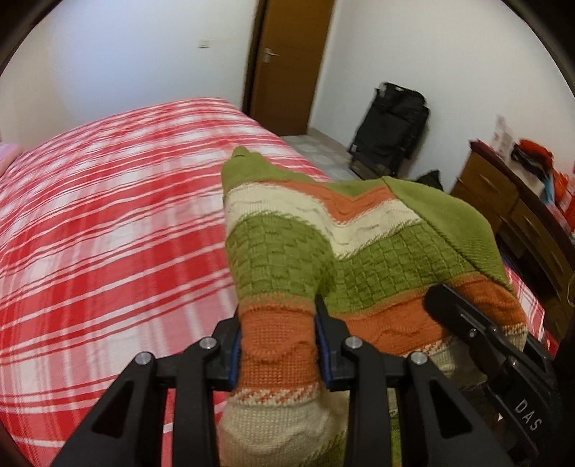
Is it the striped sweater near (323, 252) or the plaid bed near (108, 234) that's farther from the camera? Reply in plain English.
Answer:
The plaid bed is more distant.
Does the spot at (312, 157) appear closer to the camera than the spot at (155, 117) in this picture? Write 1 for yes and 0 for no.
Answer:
0
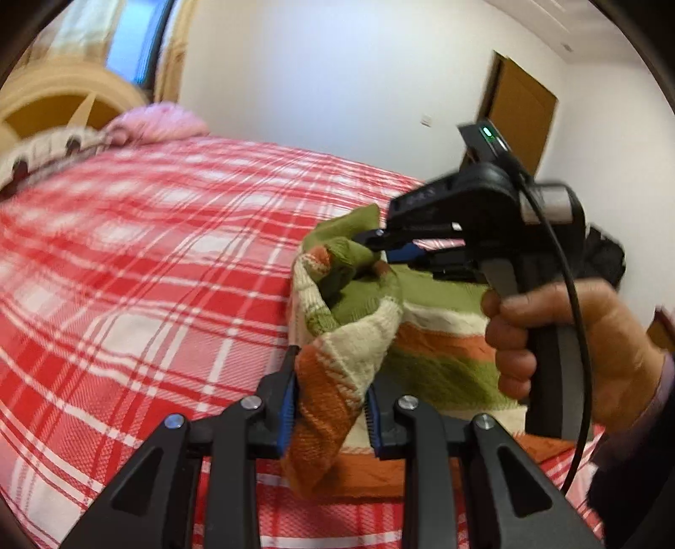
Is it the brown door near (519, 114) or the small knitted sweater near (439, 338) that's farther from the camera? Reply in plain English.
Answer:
The brown door is more distant.
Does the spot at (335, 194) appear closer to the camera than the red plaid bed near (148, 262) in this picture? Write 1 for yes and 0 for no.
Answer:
0
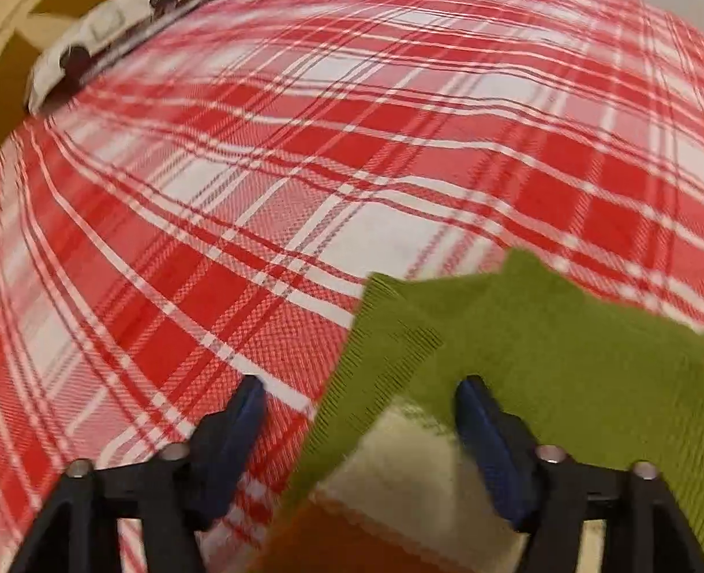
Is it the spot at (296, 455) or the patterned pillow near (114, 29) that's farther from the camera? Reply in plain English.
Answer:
The patterned pillow near (114, 29) is more distant.
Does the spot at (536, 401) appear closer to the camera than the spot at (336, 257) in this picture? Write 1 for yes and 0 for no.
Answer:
1
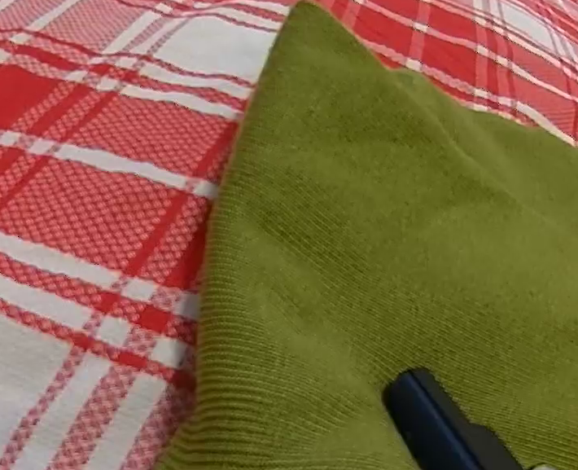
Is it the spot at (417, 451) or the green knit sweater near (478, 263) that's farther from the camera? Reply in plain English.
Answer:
The green knit sweater near (478, 263) is more distant.
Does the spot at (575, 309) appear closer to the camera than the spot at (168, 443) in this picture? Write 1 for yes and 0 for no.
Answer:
0
